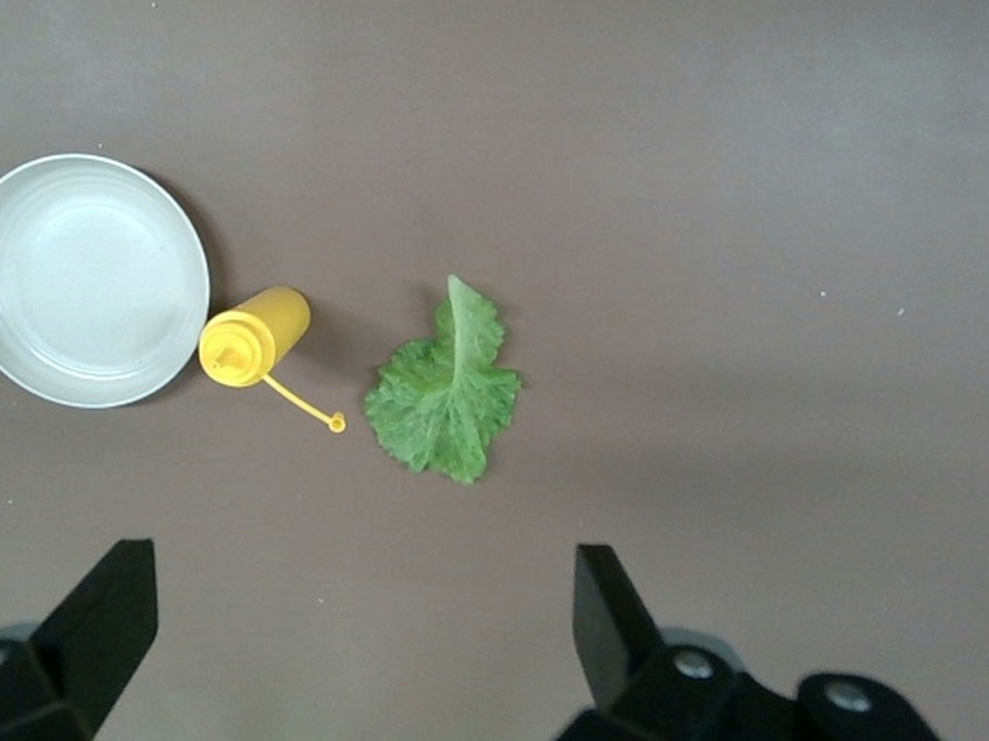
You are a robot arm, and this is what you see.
Measured along the approach axis, the fingertips are short of the green lettuce leaf by fifteen inches.
The yellow squeeze bottle is located eleven inches from the end effector's fingertips.
The side of the gripper that the green lettuce leaf is on is the right.
